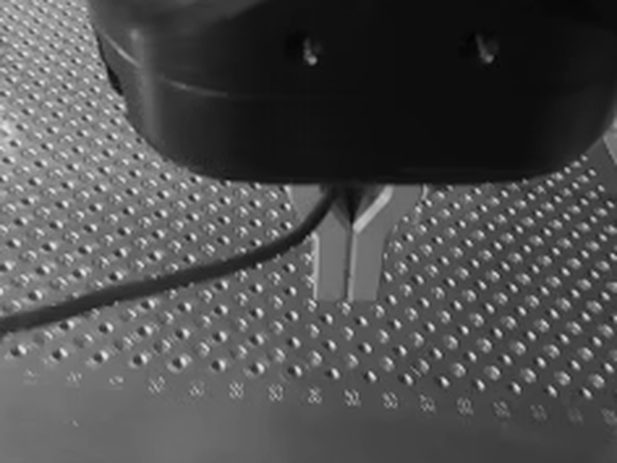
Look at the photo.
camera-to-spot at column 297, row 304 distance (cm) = 45.2
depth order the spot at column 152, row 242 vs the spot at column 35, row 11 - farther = spot at column 35, row 11
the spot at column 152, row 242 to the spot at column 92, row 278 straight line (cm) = 4.7
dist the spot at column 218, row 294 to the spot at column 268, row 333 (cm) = 3.9
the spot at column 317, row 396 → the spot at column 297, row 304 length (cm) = 6.6
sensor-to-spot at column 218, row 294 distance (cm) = 44.7
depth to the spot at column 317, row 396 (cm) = 40.3
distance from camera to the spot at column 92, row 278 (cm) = 44.0
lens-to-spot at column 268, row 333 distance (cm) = 43.1
